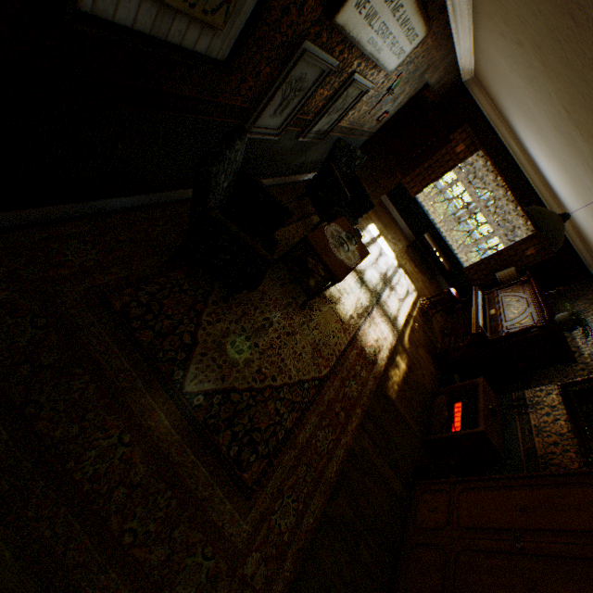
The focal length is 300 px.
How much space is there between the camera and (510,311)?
6074 mm

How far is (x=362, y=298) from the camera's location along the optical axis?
5195 mm

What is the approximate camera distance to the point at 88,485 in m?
1.80

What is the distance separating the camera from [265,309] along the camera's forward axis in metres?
3.47

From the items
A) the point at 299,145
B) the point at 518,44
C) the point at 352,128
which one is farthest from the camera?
the point at 352,128

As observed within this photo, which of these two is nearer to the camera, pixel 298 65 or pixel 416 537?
pixel 298 65

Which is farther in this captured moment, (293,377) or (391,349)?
(391,349)

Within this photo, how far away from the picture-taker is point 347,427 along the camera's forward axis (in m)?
3.51

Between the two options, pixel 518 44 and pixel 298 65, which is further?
pixel 518 44

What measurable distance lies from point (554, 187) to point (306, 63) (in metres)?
6.14

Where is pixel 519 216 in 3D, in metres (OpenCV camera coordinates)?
(5.65, -2.03, 7.52)

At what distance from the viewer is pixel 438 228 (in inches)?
335

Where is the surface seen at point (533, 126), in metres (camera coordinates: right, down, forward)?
(3.52, -2.53, 4.41)

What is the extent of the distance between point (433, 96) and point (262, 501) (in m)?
7.71

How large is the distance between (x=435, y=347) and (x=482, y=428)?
2.46m

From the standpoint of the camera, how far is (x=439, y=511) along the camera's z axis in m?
3.28

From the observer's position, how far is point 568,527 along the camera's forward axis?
8.11 ft

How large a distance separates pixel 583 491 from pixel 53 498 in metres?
4.06

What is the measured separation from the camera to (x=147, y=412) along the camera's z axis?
2186 millimetres

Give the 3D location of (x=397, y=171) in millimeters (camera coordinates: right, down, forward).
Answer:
(2247, -2760, 6566)

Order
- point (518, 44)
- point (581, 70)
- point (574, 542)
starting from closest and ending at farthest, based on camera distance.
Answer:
point (581, 70)
point (574, 542)
point (518, 44)

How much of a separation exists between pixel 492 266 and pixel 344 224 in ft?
19.5

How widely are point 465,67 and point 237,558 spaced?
330 inches
